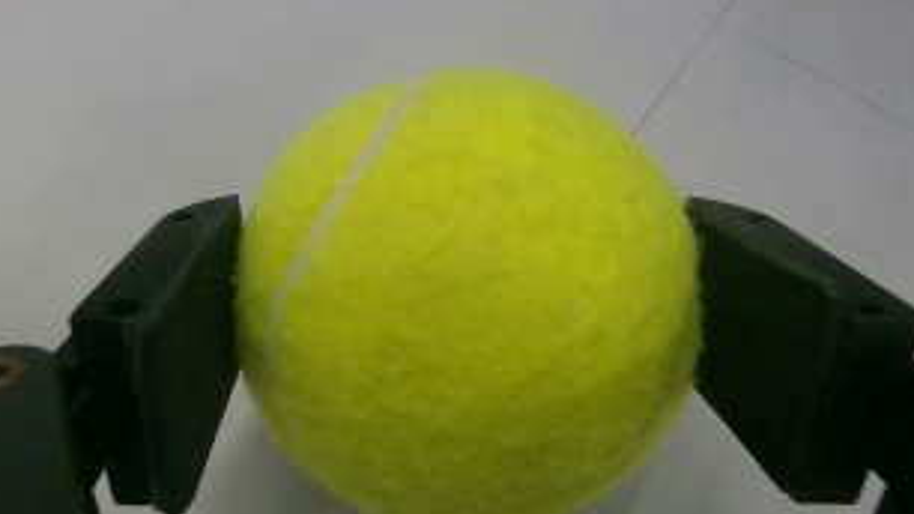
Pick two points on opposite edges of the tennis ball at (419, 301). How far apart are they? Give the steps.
Actual size ≈ 6.3 cm
Edges: (240, 301), (697, 301)
Size in the image = 697 - 240 = 457 px
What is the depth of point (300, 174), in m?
0.09
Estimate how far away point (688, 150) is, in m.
0.15
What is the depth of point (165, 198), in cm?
13.9
